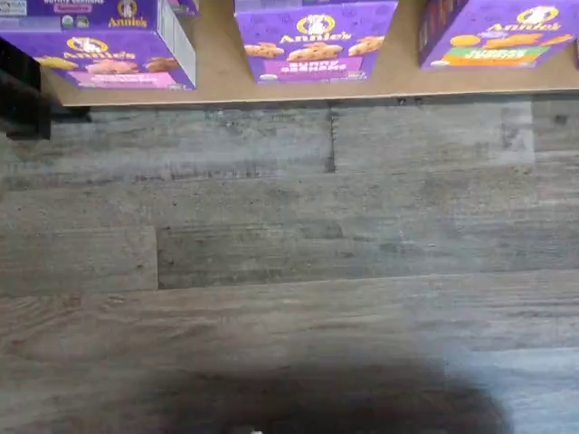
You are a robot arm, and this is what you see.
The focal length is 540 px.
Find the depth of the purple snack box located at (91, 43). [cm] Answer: approx. 48.6 cm
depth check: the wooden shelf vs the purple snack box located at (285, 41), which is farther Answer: the wooden shelf
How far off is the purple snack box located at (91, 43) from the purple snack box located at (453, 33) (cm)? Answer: approx. 34.1 cm
